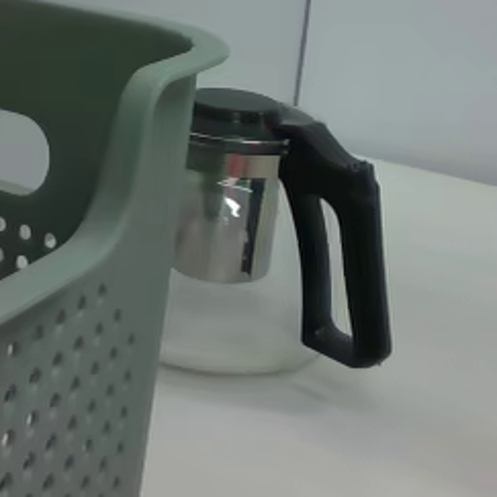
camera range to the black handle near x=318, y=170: 55.0 centimeters
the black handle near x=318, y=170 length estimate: 10.9 centimeters
